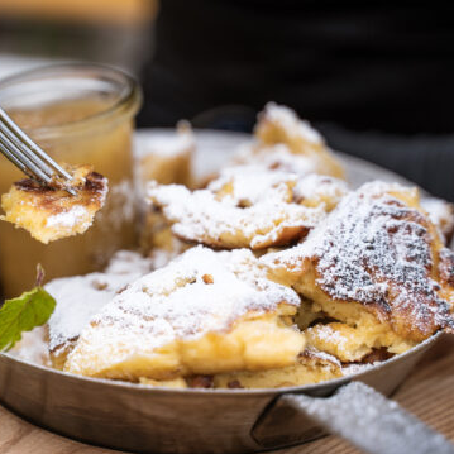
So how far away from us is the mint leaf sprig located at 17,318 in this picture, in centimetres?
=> Around 38.3 centimetres
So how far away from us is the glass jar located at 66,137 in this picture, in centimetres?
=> Around 43.2 centimetres
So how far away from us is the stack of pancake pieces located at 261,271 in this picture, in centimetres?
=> Around 37.4 centimetres
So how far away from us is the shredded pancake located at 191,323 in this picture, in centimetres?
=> Around 34.8 centimetres
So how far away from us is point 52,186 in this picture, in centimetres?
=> Around 38.8 centimetres
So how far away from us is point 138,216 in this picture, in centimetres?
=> Around 48.5 centimetres
